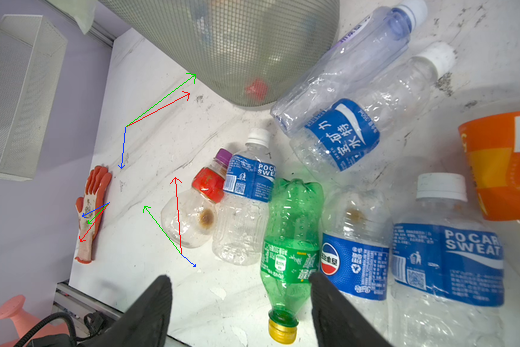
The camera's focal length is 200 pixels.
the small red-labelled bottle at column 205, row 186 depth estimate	28.8 cm.
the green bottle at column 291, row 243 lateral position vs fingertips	5.7 cm right.
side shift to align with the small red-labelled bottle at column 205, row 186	4.3 cm left.
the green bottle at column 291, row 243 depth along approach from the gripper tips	8.9 cm.
